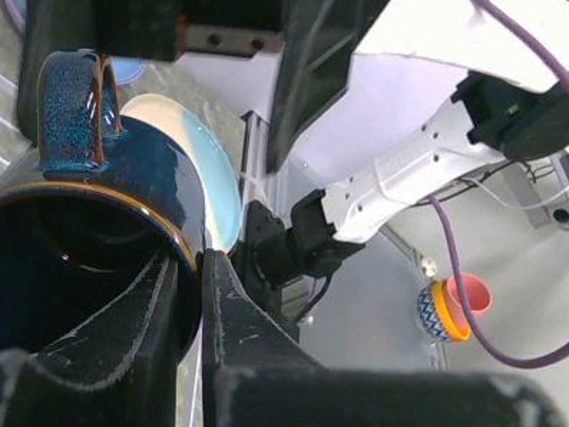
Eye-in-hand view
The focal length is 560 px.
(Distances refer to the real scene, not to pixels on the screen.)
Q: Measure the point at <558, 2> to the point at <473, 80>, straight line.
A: 9.7 cm
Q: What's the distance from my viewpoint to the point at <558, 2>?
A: 43.0 cm
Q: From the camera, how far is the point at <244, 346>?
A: 8.3 cm
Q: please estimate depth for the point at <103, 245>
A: 17.7 cm
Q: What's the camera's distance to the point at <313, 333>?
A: 78.6 cm
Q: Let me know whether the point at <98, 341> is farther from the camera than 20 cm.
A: no
